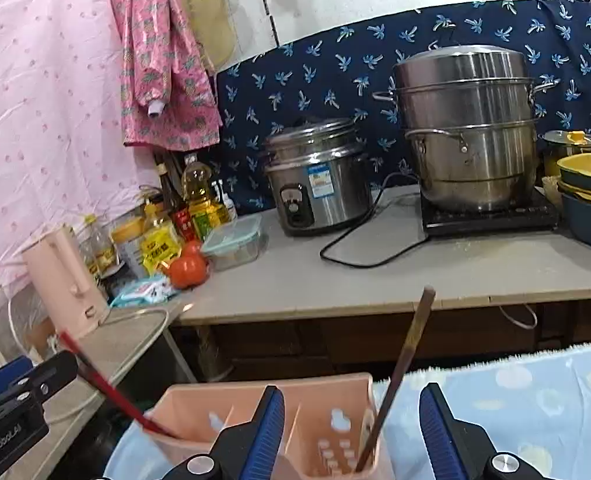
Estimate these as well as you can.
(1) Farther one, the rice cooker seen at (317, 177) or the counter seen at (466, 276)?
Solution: the rice cooker
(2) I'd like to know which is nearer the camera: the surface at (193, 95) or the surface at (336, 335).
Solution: the surface at (336, 335)
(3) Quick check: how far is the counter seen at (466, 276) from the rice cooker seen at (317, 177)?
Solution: about 40.5 centimetres
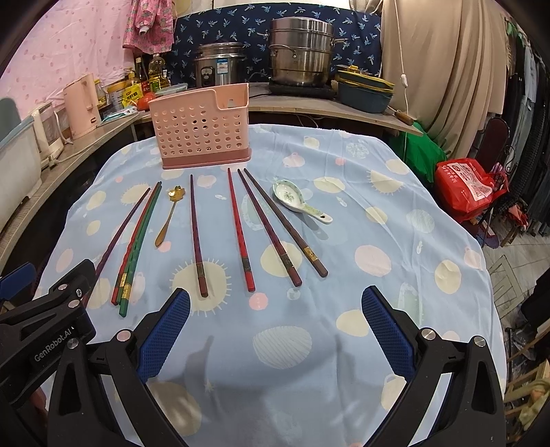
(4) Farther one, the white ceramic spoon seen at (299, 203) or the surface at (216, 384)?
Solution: the white ceramic spoon seen at (299, 203)
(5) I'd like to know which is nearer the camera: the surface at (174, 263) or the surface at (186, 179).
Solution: the surface at (174, 263)
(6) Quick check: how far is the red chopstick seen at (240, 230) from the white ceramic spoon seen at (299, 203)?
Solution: about 9.1 centimetres
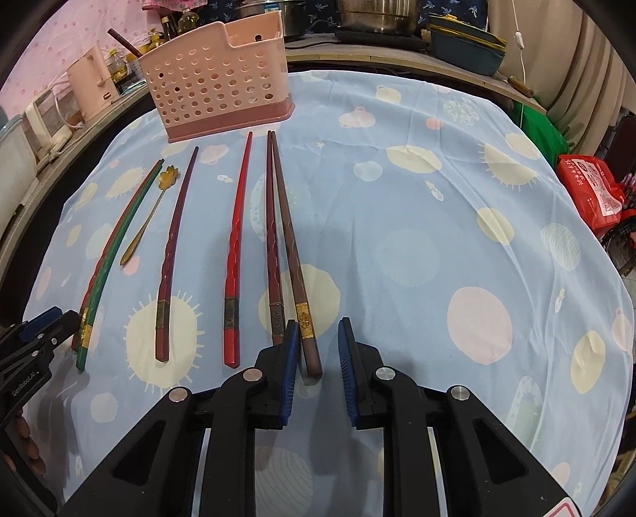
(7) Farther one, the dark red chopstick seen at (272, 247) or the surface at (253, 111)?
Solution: the surface at (253, 111)
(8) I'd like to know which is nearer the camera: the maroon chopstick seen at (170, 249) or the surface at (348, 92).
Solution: the maroon chopstick seen at (170, 249)
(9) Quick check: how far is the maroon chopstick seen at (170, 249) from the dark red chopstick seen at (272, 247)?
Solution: about 8.2 centimetres
